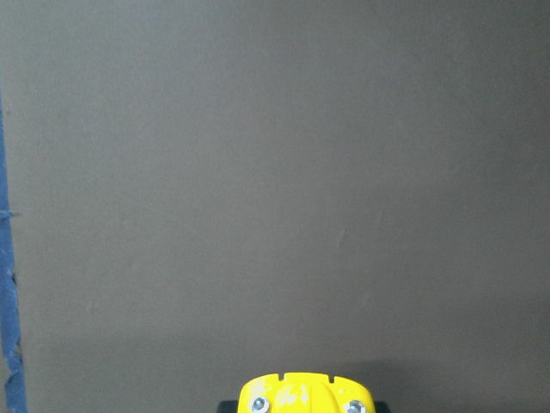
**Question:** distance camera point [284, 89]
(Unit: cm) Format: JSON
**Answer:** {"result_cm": 19.2}

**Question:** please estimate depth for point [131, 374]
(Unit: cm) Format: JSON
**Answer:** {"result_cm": 19.4}

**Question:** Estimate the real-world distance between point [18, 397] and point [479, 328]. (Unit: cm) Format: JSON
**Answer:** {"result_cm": 22.7}

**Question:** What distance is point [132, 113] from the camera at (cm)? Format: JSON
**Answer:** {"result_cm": 19.4}

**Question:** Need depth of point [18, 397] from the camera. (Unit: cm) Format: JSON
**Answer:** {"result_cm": 19.6}

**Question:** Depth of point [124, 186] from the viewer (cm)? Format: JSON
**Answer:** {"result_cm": 19.4}

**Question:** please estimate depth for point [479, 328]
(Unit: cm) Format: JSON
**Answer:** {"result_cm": 18.9}

